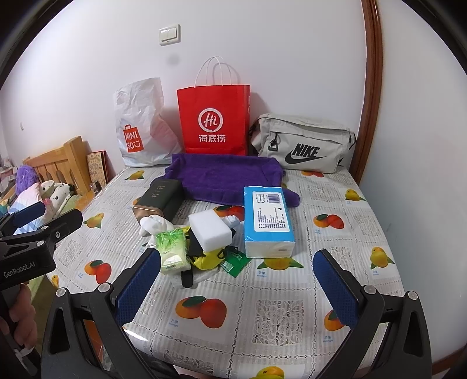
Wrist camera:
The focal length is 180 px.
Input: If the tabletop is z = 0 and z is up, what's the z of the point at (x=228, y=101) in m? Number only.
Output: 0.223
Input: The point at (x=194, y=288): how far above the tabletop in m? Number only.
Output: 0.000
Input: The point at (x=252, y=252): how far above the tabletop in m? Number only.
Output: 0.021
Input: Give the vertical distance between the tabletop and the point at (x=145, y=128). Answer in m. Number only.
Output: 0.166
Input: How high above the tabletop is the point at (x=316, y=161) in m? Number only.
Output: 0.047
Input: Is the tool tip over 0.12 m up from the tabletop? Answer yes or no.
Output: Yes.
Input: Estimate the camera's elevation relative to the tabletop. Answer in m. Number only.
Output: 0.289
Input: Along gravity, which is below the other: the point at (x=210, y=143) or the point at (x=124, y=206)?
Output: point at (x=124, y=206)
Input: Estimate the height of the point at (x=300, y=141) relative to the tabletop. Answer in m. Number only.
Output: 0.107
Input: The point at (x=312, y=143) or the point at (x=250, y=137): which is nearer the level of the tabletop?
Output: point at (x=250, y=137)
